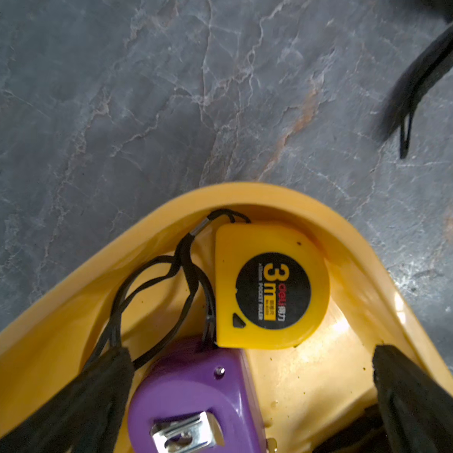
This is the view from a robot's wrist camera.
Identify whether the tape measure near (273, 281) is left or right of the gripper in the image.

Right, I think.

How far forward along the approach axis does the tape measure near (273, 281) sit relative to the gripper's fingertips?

About 32 mm.

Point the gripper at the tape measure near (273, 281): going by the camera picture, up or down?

Shift up.

